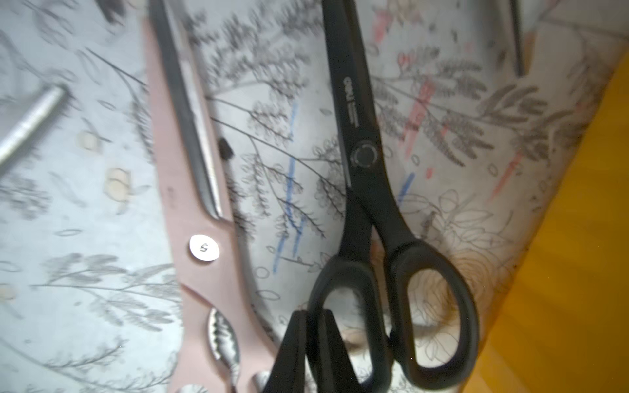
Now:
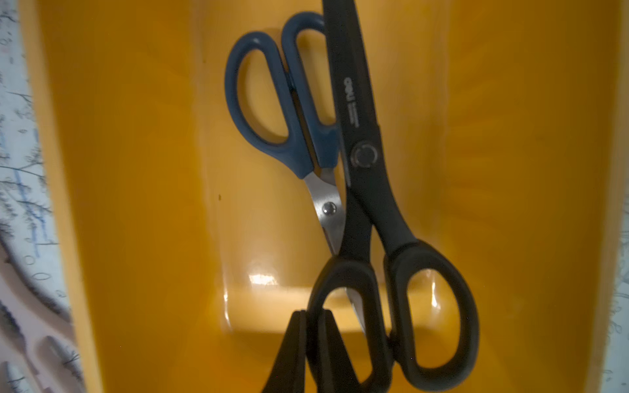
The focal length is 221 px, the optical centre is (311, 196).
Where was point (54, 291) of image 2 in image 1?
[277, 316]
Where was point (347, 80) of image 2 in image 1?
moved
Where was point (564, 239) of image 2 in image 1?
out of view
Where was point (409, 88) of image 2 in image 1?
out of view
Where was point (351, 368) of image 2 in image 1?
on the gripper
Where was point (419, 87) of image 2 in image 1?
out of view
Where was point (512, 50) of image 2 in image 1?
out of view
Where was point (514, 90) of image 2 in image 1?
out of view
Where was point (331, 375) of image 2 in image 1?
on the gripper
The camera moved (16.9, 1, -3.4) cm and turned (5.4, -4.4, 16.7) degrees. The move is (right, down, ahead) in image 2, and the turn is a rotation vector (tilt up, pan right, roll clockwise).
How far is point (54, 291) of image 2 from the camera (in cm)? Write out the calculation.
Match in image 1: (277, 316)
Lens distortion: small, but non-square pixels can throw off triangulation
Depth by eye ~ 13.7 cm
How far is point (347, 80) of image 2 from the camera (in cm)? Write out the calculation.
Match in image 1: it moved, so can't triangulate
Depth by eye ~ 8.1 cm
